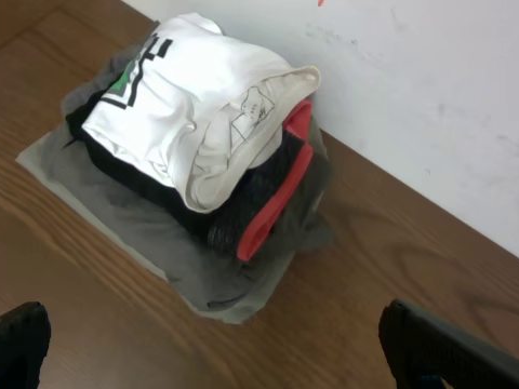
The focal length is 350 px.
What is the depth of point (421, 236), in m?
0.48
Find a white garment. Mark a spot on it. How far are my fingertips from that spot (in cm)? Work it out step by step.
Where the fingertips would meet: at (213, 319), depth ≈ 9.5 cm
White garment: at (186, 119), depth ≈ 35.6 cm
Forward = object depth - fingertip depth = 35.6 - 9.5 = 26.1 cm
Right of the fingertips ≈ -3.0 cm
Down from the fingertips ≈ -11.0 cm
Distance = √(forward² + right² + down²) = √(26.1² + (-3.0)² + (-11.0)²) = 28.5 cm
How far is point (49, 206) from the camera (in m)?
0.42
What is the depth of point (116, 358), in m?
0.37
